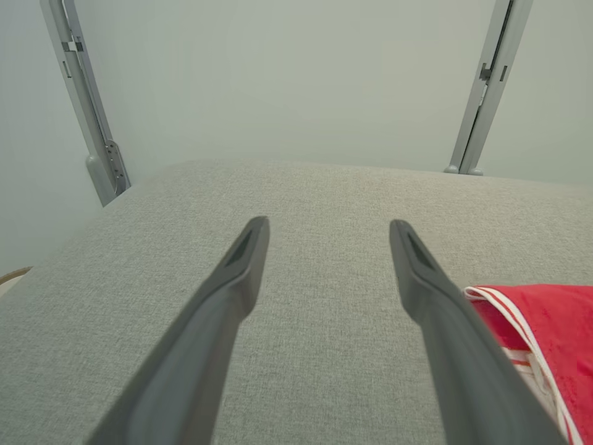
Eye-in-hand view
How far does pixel column 390, row 298 lie from the point of view of this shot? Answer: 0.25 metres.
Distance of pixel column 388, row 266 from the lens? Answer: 0.28 metres.
Is the camera more than 0.41 metres away from pixel column 550, row 252? Answer yes or no. Answer: No.
